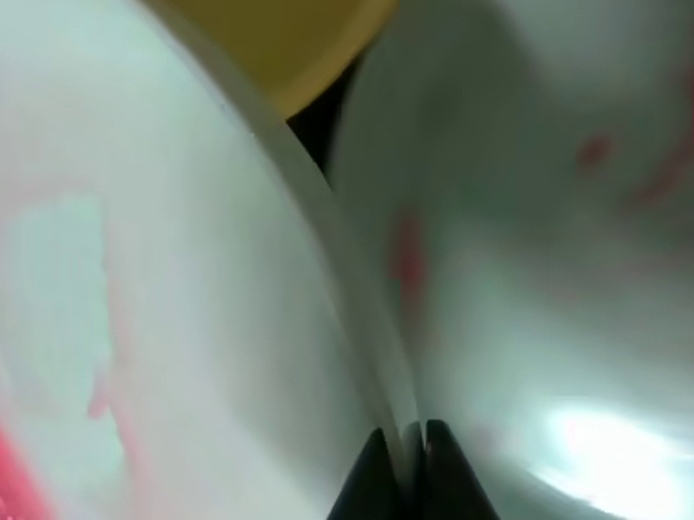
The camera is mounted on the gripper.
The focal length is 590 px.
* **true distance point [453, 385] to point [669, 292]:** 6 centimetres.
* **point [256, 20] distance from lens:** 18 centimetres.
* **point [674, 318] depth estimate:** 15 centimetres.
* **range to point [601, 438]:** 16 centimetres.
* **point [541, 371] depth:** 16 centimetres.
